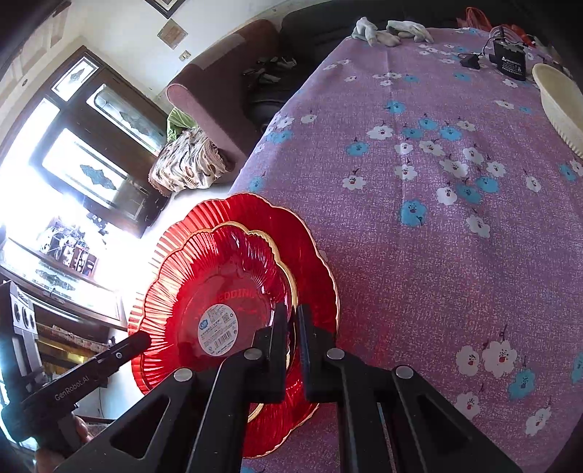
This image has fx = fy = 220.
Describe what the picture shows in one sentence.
A black gripper reaches toward red, gold-rimmed scalloped dishes stacked at the edge of a table covered with a purple floral cloth.

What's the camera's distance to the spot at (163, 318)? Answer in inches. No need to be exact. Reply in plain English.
Looking through the camera, the spot at (163, 318) is about 7 inches away.

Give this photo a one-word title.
Tableware

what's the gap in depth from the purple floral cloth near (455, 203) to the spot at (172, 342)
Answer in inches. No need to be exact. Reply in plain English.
Compared with the purple floral cloth near (455, 203), the spot at (172, 342) is farther from the lens by 2 inches.

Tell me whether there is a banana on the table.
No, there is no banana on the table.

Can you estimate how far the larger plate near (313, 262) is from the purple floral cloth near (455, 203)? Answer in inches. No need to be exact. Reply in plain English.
The Euclidean distance from the purple floral cloth near (455, 203) to the larger plate near (313, 262) measures 5 inches.

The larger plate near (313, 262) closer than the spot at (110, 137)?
yes

